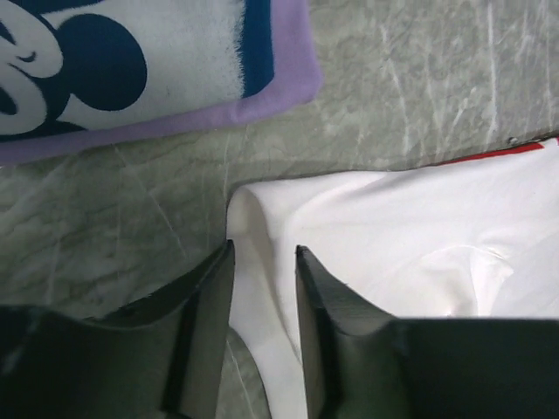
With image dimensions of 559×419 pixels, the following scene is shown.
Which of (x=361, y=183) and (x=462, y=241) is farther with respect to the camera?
(x=462, y=241)

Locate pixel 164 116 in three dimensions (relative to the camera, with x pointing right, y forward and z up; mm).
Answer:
(-42, 125, 35)

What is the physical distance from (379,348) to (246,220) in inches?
5.48

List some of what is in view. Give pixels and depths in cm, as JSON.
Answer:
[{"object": "white cloth", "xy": [393, 227], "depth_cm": 23.2}, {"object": "lavender cloth", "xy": [262, 100], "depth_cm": 15.8}]

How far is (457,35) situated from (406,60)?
2.50 inches

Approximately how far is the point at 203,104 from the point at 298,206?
2.90 inches

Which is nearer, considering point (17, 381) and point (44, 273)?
point (17, 381)

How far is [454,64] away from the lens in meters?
0.258

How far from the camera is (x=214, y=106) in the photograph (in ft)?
0.475

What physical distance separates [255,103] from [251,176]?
3.8cm

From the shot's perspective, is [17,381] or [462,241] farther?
[462,241]

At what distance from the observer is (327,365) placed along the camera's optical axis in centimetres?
6.3

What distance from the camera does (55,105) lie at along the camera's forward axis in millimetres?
97

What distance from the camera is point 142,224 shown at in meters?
0.151

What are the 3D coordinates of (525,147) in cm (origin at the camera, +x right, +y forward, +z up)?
(22.4, 30.6, 5.8)

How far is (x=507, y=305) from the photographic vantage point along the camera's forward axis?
0.372 metres

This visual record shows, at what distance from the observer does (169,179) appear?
0.506 feet

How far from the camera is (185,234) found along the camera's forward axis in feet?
0.532
